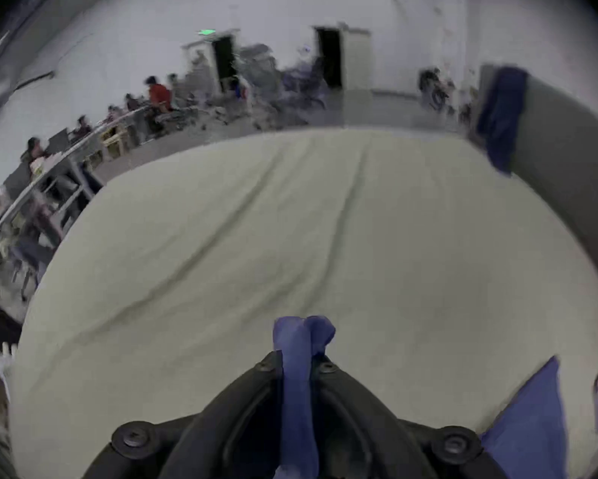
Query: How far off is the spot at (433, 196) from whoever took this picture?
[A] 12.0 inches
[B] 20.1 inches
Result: [B] 20.1 inches
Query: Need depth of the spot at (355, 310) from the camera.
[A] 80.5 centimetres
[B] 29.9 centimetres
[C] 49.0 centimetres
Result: [B] 29.9 centimetres
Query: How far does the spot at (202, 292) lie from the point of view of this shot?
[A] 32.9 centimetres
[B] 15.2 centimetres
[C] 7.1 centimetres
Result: [A] 32.9 centimetres
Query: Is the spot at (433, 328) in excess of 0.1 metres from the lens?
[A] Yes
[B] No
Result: [A] Yes
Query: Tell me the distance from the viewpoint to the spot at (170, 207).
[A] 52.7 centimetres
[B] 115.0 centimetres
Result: [A] 52.7 centimetres
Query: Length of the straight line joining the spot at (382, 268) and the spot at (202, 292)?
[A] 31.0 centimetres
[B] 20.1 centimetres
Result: [A] 31.0 centimetres
